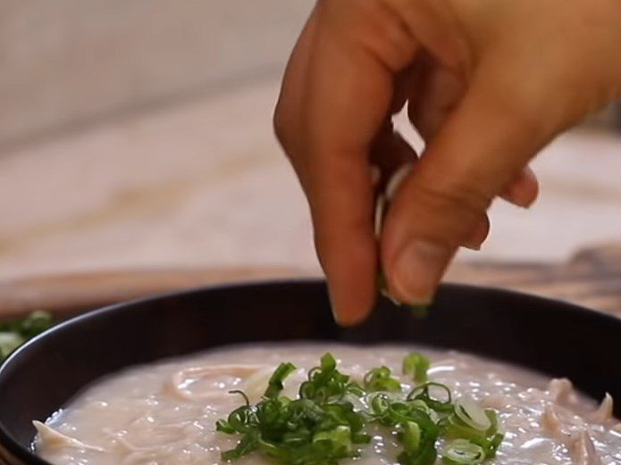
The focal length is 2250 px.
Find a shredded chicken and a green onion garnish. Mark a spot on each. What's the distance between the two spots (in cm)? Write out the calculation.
Shredded chicken: pixel (202, 372), depth ≈ 59.7 cm
Green onion garnish: pixel (350, 414), depth ≈ 53.7 cm
Difference across the image ≈ 4.0 cm
Depth difference = 59.7 - 53.7 = 6.0 cm
Straight-line distance = √(difference across the image² + depth difference²) = √(4.0² + 6.0²) = 7.2 cm
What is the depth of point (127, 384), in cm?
59.8
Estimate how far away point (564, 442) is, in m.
0.551
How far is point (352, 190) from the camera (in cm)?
52.2
